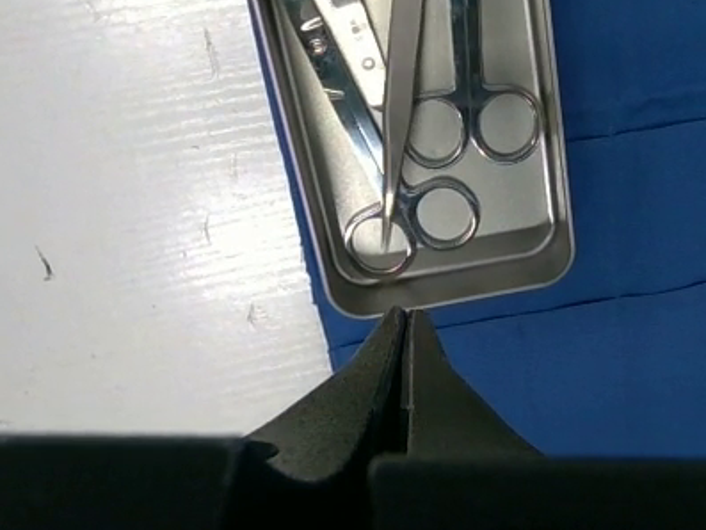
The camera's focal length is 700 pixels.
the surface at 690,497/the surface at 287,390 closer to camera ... the surface at 690,497
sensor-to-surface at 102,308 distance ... 28.7 cm
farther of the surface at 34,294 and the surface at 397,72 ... the surface at 34,294
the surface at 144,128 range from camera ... 25.8 cm
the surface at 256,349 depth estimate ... 29.0 cm
